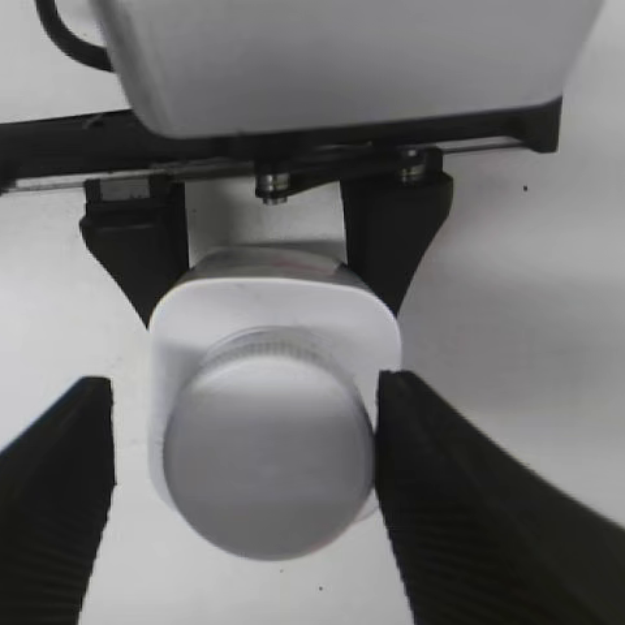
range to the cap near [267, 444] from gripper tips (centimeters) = 1.2
